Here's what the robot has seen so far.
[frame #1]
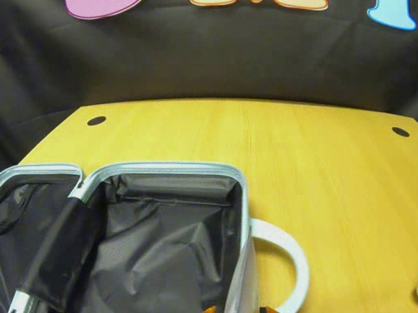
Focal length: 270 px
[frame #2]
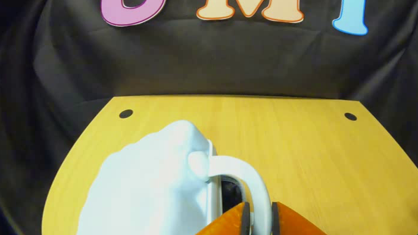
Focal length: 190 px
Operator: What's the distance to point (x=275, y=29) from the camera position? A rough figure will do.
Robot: About 53 cm
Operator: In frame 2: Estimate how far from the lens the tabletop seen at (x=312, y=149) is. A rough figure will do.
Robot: About 46 cm
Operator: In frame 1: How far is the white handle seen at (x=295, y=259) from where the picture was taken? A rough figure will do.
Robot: About 25 cm
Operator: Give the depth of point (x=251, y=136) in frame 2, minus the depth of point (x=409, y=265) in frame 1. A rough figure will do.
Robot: 26 cm
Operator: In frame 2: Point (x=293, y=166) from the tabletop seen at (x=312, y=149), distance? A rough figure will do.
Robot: About 9 cm
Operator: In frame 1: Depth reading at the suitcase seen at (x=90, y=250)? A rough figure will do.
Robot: About 30 cm
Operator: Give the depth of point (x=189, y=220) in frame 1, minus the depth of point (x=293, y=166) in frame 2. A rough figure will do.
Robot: -7 cm
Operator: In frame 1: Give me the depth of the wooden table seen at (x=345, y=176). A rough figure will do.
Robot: About 44 cm
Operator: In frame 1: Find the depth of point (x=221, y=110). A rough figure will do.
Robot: About 68 cm
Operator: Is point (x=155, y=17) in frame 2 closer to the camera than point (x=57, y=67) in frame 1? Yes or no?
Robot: Yes
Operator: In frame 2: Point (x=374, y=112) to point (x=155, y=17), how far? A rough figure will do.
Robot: About 99 cm
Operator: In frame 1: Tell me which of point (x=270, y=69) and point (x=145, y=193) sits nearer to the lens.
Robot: Point (x=145, y=193)
